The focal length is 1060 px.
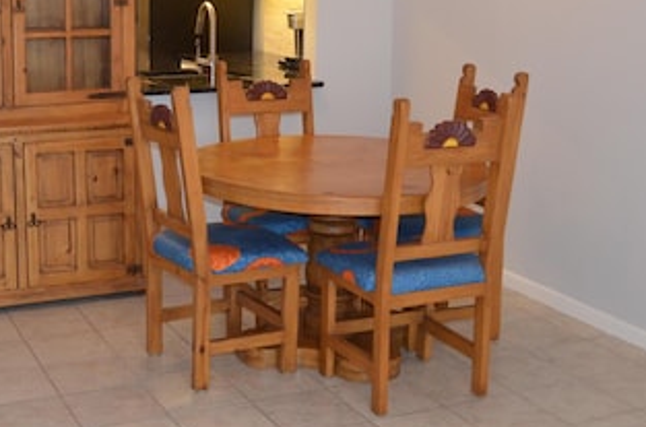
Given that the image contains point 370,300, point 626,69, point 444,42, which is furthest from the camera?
point 444,42

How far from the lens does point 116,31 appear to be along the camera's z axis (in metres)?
4.57

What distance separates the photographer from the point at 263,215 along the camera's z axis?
4.34 m

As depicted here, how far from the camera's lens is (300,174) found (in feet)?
12.4

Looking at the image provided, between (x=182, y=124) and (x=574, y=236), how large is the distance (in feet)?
6.39

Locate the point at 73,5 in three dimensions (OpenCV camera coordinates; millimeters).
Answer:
(-1100, -918, 4537)

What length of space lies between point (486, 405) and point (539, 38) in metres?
1.74

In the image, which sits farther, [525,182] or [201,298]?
[525,182]

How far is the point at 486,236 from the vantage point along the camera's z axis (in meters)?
3.67

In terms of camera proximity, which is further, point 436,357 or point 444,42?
point 444,42

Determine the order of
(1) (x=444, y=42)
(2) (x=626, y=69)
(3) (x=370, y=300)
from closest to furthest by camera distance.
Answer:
(3) (x=370, y=300), (2) (x=626, y=69), (1) (x=444, y=42)

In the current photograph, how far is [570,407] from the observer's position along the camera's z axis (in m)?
3.75

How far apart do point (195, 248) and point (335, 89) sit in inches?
87.7

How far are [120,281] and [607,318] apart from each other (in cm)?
208

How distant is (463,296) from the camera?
370cm

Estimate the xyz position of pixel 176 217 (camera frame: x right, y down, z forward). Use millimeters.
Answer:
(-526, 15, 3773)

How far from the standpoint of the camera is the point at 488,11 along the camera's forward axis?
4.97m

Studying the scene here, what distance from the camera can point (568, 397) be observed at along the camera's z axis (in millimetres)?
3835

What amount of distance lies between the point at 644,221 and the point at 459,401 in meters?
1.11

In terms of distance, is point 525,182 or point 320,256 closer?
point 320,256

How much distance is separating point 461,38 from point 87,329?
89.5 inches

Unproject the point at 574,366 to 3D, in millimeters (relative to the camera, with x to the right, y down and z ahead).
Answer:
(938, 567, 4116)

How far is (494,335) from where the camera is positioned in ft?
14.1
